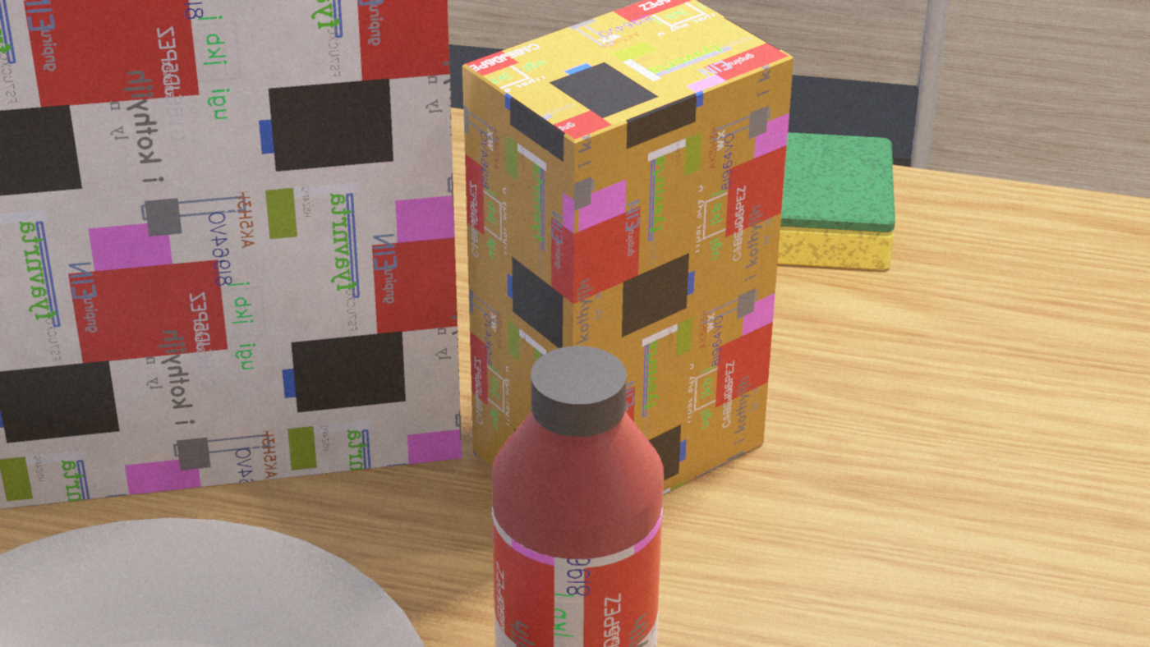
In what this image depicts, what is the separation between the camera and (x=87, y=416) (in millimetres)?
785

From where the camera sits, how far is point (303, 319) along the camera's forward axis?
77.7 cm

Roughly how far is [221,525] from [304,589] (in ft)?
0.138

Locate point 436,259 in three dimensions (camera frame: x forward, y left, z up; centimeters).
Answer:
(77.2, 5.1, 2.4)

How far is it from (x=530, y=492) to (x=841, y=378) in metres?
0.244

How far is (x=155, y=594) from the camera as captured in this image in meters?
0.752

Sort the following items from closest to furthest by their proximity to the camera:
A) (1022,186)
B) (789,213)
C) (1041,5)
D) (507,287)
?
(507,287)
(789,213)
(1022,186)
(1041,5)

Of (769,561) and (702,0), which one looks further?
(702,0)

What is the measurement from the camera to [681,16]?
75.8 cm

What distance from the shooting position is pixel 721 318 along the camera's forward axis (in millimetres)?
782

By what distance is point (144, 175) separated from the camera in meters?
0.730

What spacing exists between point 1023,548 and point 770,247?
0.148 metres

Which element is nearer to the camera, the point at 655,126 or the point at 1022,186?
the point at 655,126

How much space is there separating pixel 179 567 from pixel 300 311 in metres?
0.102

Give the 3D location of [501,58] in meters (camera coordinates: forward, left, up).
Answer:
(0.732, 0.025, 0.092)

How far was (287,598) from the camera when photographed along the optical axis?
745mm

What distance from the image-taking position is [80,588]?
2.459 feet

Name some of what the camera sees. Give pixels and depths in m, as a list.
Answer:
- box [629,222]: 0.724 m
